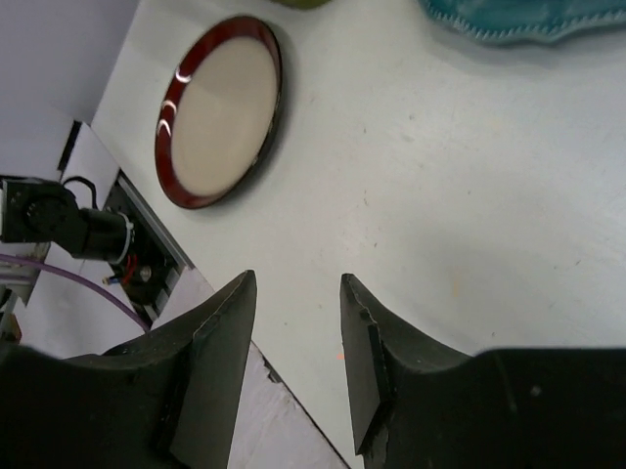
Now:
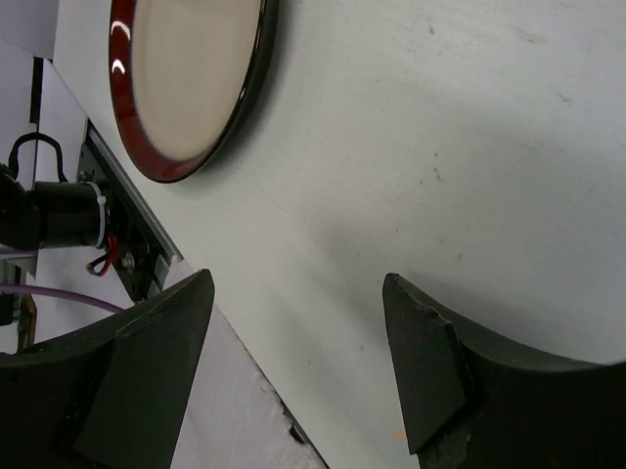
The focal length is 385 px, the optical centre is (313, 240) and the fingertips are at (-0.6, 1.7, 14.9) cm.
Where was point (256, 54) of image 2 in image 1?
[269, 134]
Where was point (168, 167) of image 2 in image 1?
[193, 199]
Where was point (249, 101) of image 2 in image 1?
[260, 161]
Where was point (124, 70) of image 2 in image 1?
[170, 133]
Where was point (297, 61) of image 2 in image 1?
[292, 140]
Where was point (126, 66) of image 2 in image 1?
[170, 131]
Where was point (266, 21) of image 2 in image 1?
[276, 117]
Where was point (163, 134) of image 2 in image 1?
[191, 178]
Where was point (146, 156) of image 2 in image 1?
[176, 192]
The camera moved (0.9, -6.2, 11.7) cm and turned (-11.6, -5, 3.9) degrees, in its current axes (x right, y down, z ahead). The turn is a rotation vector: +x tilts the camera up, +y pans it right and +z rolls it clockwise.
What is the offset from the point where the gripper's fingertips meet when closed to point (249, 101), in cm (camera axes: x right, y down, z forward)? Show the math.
Match in image 1: (260, 161)
Lens distortion: small
Without the rotation = (260, 161) rotated by (11.6, 5, -3.9) degrees = (283, 79)
Shift in x = 283 - 249 = 34 px
Pixels from centre = 283 - 313 = -30 px
Depth = (focal length · move right - pixels from centre · move ahead) / shift = (385 · 0.9 - (-30) · 11.7) / 34 = (346.5 - (-351)) / 34 = 697.5 / 34 = 20.5 cm
Right of the camera = (x - centre x) · depth / focal length = (249 - 313) · 20.5 / 385 = -3.4 cm
Down from the camera = (y - centre y) · depth / focal length = (101 - 240) · 20.5 / 385 = -7.4 cm
From the fingertips = (right, down, depth) - fingertips = (-3.4, -7.4, 20.5) - (-0.6, 1.7, 14.9) = (-2.8, -9.1, 5.6) cm
Between the fingers? no
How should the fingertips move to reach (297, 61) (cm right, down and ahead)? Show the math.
Match in image 1: (292, 140)
Lens distortion: small, but there's too little parallax to triangulate reliably
Depth by eye ≈ 19.8 cm
Right of the camera = (x - centre x) · depth / focal length = (297 - 313) · 19.8 / 385 = -0.8 cm
Down from the camera = (y - centre y) · depth / focal length = (61 - 240) · 19.8 / 385 = -9.2 cm
From the fingertips = (right, down, depth) - fingertips = (-0.8, -9.2, 19.8) - (-0.6, 1.7, 14.9) = (-0.2, -10.9, 4.9) cm
Between the fingers? no
